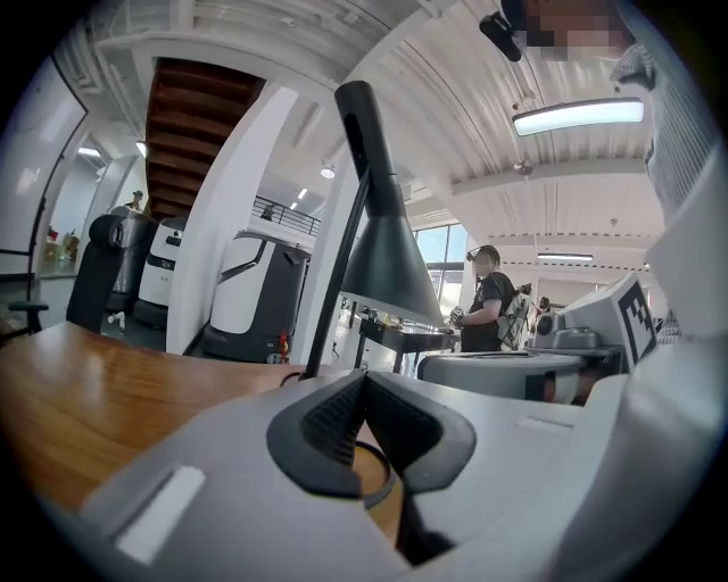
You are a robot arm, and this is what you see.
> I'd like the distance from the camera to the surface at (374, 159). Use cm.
15.3 centimetres.
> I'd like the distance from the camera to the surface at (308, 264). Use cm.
144.3 centimetres.
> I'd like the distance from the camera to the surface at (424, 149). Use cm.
165.6 centimetres.
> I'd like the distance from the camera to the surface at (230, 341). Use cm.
110.3 centimetres.
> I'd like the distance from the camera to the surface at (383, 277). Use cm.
17.1 centimetres.
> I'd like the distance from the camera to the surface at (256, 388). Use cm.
38.2 centimetres.
